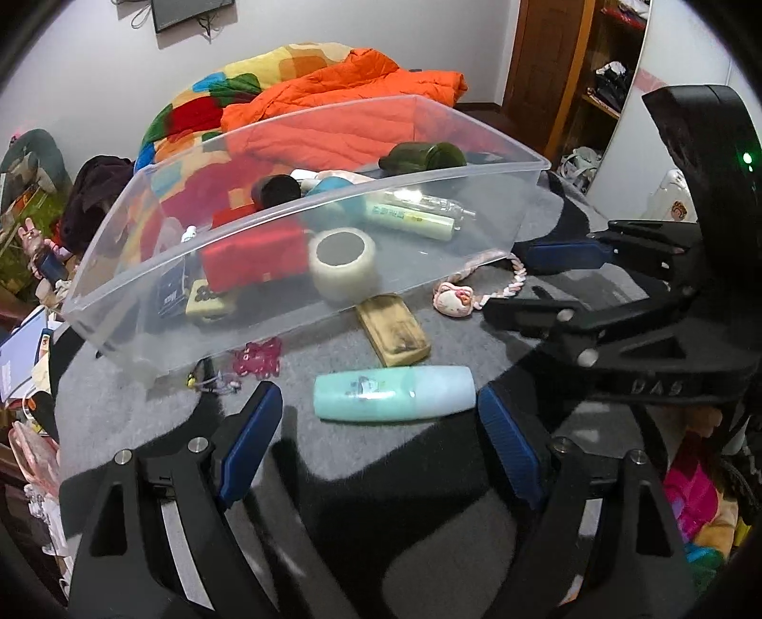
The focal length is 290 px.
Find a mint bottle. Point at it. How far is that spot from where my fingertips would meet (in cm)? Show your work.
Where the fingertips would meet: at (380, 383), depth ≈ 13.1 cm
Mint bottle: at (396, 393), depth ≈ 12.0 cm
Forward = object depth - fingertip depth = 12.0 - 13.1 = -1.1 cm
Right of the fingertips ≈ 0.6 cm
Down from the fingertips ≈ 0.2 cm
Total distance = sqrt(forward^2 + right^2 + down^2) = sqrt((-1.1)^2 + 0.6^2 + 0.2^2) = 1.3 cm
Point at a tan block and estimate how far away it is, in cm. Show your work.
Position in the image: (393, 329)
Opposite edges: (371, 343), (415, 318)
Size in the image = sqrt((415 - 371)^2 + (343 - 318)^2) = 51 px
Real size ≈ 2.6 cm
Depth = focal length * real size / size in the image = 290 * 2.6 / 51 = 14.8 cm
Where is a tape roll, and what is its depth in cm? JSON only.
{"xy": [343, 262], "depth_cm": 12.8}
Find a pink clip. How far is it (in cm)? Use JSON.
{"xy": [257, 360], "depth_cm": 14.2}
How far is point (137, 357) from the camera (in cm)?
11.1
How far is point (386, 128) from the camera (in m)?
0.230
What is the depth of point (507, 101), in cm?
179.1
